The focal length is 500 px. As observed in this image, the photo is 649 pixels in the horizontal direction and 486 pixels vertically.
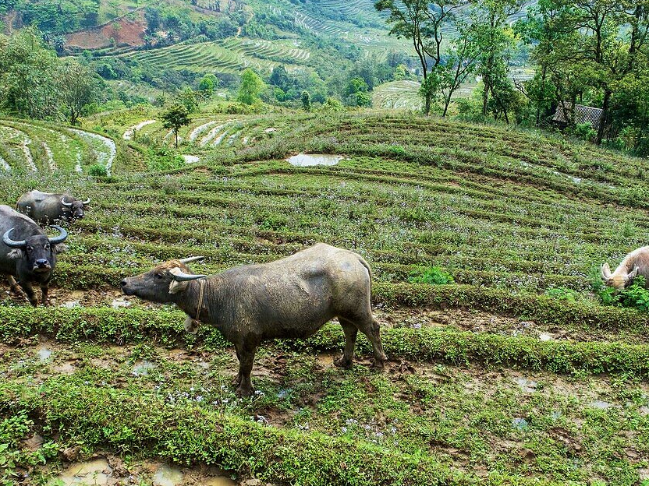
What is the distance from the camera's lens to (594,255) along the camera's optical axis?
13.6 metres

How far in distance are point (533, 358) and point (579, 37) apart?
31632 mm

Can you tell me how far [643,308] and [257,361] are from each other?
7368 millimetres

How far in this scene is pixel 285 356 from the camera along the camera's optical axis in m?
7.71

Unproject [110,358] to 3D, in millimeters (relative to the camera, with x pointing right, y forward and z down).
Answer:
(-3155, 7390, 1710)

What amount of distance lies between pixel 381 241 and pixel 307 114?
110ft

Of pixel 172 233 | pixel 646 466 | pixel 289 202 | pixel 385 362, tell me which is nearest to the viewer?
pixel 646 466

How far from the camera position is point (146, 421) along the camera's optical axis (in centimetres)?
551

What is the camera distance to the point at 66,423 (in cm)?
551

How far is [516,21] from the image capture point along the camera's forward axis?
37.1 metres

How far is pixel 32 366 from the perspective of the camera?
700 centimetres

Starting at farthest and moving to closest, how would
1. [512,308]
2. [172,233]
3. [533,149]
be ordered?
[533,149] → [172,233] → [512,308]

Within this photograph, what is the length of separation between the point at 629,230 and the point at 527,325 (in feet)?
29.6

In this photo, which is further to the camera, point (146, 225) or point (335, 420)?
point (146, 225)

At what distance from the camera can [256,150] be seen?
2565 centimetres

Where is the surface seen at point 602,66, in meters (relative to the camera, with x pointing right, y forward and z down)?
(16.49, 29.80, -10.46)

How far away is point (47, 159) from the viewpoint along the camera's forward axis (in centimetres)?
2634

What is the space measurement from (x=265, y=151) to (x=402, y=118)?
11207 millimetres

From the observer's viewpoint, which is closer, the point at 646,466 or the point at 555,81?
the point at 646,466

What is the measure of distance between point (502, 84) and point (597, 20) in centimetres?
661

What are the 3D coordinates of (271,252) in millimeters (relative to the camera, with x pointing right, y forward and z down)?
(-1297, 12192, 241)

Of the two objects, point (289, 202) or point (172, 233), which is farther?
point (289, 202)

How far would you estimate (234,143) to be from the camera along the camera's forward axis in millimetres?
36652
